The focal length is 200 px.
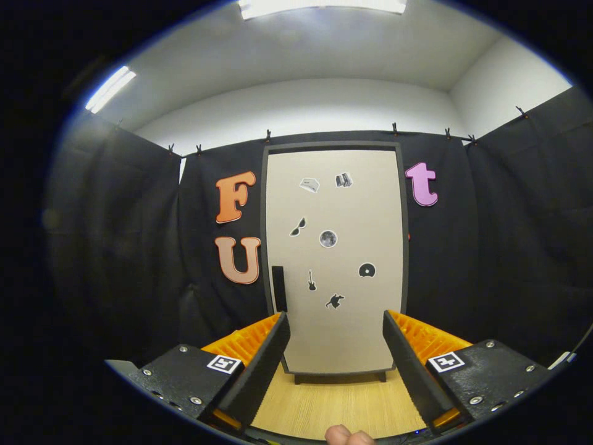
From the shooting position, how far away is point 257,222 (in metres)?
1.056

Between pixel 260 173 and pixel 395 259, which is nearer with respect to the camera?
pixel 395 259

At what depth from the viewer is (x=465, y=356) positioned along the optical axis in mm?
45

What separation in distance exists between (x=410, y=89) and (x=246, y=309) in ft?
8.731

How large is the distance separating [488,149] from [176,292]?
6.889ft

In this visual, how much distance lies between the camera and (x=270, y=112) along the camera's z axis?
1665 millimetres

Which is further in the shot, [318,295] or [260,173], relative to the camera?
[260,173]

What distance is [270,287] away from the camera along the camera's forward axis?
1.627 feet

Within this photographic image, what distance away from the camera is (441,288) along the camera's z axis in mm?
820

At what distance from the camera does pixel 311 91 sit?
1633 mm

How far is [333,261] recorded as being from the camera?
46.6 centimetres

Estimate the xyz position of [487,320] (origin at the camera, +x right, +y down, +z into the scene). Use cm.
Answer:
(104.9, 65.0, 61.6)

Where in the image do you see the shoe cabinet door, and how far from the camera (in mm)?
[336, 259], 465 mm

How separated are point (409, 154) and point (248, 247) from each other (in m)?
1.058

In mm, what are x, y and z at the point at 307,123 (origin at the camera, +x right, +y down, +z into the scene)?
(58, -995, 1580)

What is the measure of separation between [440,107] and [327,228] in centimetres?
212.4

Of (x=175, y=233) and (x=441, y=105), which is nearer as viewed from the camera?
(x=175, y=233)

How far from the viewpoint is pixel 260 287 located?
1.004m
